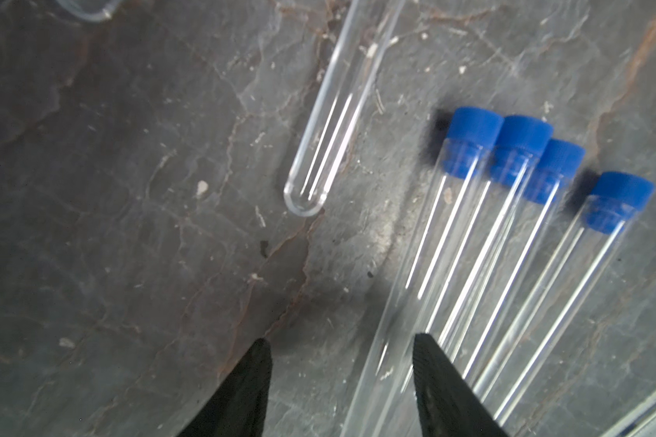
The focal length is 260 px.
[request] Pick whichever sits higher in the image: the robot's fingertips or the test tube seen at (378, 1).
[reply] the test tube seen at (378, 1)
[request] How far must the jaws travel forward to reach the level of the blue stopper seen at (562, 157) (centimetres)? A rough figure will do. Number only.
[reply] 2
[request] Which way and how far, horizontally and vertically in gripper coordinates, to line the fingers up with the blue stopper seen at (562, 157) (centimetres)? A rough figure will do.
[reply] right 7, then up 6
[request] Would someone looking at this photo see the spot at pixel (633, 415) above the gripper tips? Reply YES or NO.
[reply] NO
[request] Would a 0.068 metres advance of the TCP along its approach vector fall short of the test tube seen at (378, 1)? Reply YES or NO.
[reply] NO
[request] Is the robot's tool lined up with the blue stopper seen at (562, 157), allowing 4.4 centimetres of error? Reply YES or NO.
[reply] NO
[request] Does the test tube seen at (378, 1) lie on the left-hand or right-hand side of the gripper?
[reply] right
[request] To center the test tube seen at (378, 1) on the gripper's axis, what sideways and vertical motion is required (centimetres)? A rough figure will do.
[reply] right 1, then up 11
